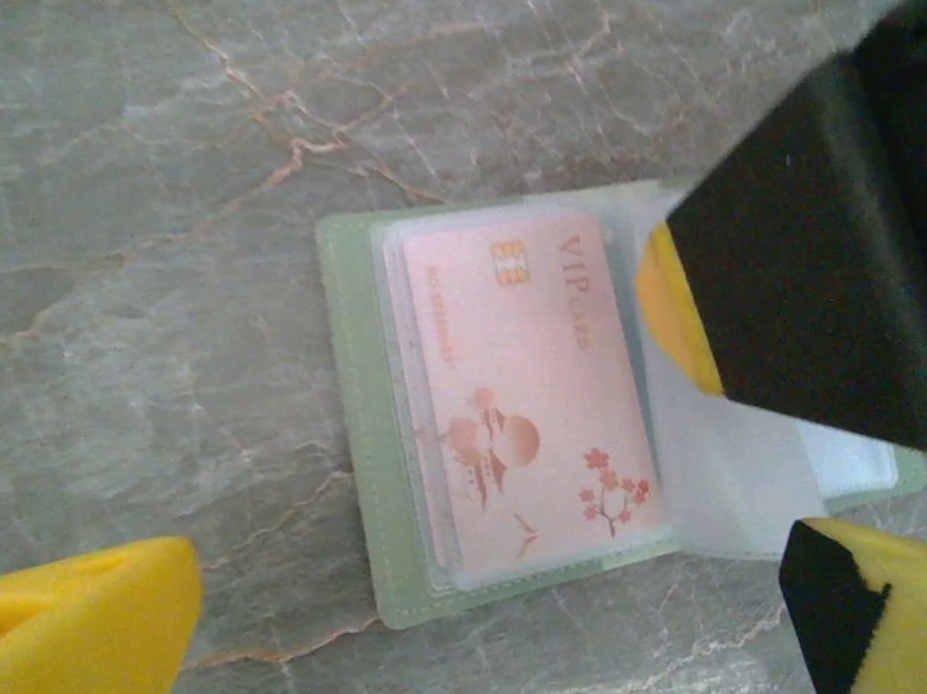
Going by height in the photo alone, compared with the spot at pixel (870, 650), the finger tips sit higher.
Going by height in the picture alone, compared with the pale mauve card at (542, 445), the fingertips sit lower.
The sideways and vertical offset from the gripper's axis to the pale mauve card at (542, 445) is 13 mm to the right and 22 mm down.
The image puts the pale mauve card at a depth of 154 mm.
